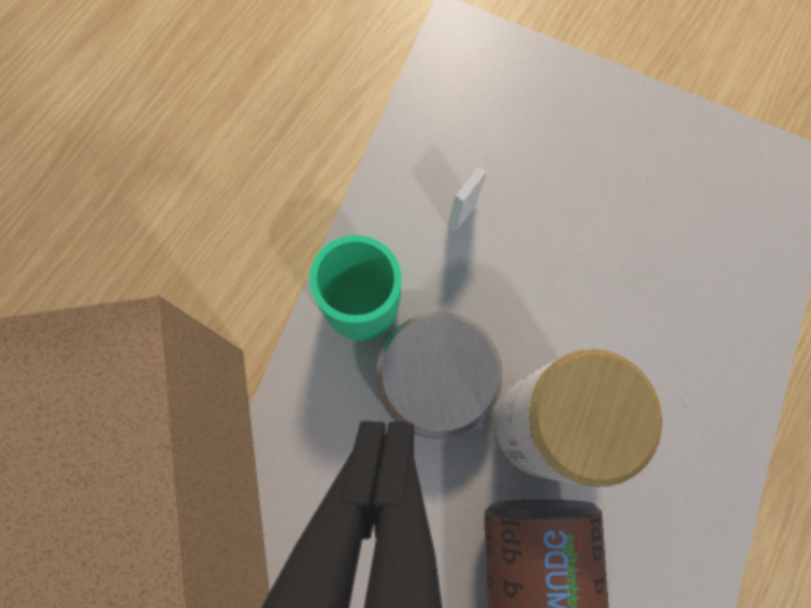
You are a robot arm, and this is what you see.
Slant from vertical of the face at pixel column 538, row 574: 70°
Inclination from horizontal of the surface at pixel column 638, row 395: 0°
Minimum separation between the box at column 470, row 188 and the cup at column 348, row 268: 0.06 meters
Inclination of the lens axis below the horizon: 75°
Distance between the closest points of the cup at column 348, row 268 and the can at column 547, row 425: 0.09 meters
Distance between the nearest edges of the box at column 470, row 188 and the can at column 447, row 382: 0.07 meters
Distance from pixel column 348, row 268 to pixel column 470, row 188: 0.10 meters
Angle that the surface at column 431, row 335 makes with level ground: 0°
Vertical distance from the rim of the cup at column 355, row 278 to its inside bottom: 0.06 meters
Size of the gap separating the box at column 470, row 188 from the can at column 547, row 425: 0.12 meters
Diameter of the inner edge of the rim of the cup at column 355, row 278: 0.05 meters
